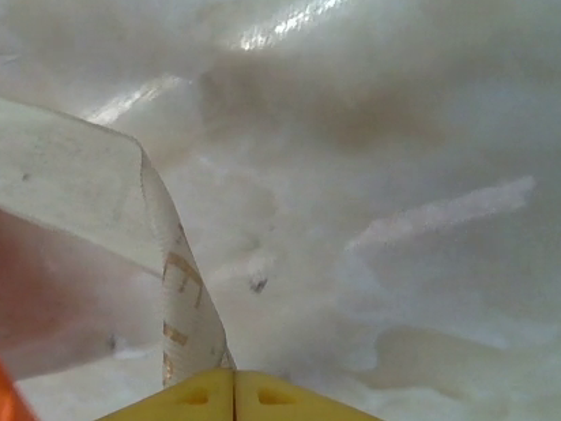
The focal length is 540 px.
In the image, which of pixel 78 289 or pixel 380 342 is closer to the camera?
pixel 380 342

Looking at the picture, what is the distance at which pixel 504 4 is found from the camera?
119mm

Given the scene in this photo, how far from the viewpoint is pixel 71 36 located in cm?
15.1

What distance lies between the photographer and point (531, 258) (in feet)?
0.474

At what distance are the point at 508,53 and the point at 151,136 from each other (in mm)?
97

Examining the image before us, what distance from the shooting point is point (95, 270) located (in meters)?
0.191

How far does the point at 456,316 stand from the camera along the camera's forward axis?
0.519 feet

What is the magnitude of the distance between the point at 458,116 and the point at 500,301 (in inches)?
2.13

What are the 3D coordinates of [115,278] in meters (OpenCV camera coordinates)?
(-0.060, 0.025, 0.190)

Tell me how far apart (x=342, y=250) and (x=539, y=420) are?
0.078 meters

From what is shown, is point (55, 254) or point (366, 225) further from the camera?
point (55, 254)

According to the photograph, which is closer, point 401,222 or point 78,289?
point 401,222

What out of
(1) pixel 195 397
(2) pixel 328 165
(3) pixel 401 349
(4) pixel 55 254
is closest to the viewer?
(1) pixel 195 397

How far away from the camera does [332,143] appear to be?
0.474 feet

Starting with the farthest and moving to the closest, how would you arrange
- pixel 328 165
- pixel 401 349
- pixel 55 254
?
1. pixel 55 254
2. pixel 401 349
3. pixel 328 165

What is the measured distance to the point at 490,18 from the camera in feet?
0.398

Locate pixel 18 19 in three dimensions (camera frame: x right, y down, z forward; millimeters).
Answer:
(-79, -58, 153)

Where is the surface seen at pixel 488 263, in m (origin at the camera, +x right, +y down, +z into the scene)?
(0.055, 0.014, 0.148)

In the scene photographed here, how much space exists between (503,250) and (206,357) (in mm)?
86

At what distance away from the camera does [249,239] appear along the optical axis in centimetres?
16.6

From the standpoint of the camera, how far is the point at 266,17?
0.134m

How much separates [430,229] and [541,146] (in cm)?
3.4

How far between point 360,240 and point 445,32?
0.197 ft
